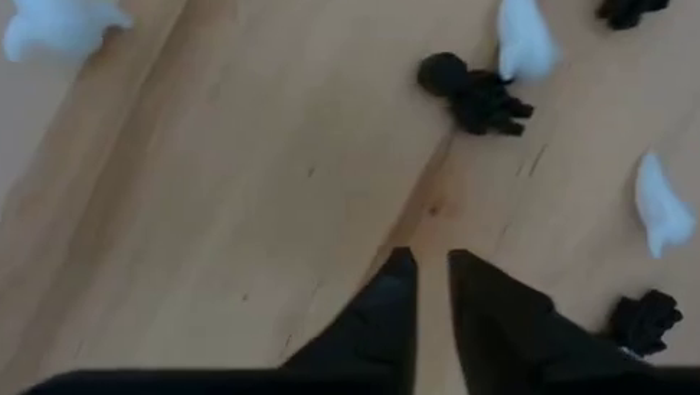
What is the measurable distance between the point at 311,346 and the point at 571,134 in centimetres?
11.9

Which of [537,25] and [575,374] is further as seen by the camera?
[537,25]

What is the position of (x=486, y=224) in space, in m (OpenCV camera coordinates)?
(0.044, 0.009, 0.147)

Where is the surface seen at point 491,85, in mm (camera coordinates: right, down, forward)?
(41, -32, 131)

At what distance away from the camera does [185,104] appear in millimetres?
129

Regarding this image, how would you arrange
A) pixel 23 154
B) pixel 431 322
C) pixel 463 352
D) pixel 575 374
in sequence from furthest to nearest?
pixel 431 322 → pixel 23 154 → pixel 463 352 → pixel 575 374

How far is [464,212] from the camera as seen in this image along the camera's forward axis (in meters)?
0.145

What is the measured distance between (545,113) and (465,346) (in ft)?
0.284

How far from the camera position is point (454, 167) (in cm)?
14.2

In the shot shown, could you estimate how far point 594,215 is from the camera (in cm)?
15.1

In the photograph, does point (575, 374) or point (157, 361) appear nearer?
point (575, 374)

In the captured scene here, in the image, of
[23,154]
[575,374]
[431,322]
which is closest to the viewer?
[575,374]

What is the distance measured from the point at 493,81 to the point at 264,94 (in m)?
0.065

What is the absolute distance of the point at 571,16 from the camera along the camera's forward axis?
137 millimetres

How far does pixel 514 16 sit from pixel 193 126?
3.77 inches

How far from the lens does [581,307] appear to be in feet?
0.517

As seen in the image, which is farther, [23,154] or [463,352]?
[23,154]

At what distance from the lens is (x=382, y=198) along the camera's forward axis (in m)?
0.141

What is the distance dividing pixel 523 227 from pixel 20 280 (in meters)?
0.145

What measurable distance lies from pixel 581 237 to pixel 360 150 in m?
0.082

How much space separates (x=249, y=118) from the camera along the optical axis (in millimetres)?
132

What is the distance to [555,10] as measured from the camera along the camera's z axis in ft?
0.447

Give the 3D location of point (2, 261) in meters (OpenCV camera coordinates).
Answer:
(-0.091, 0.017, 0.131)
